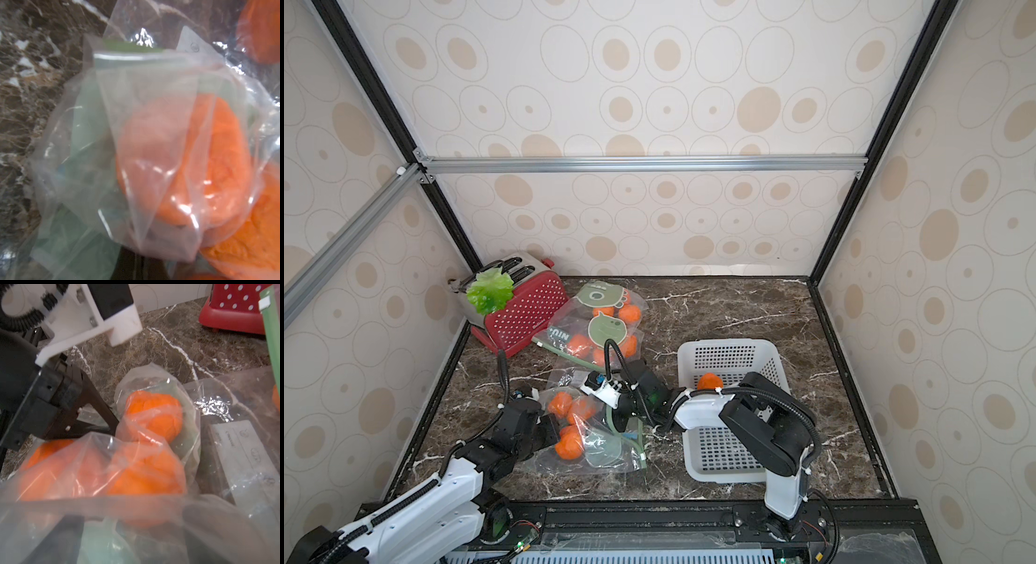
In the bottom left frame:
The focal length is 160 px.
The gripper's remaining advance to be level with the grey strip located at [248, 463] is 7cm.
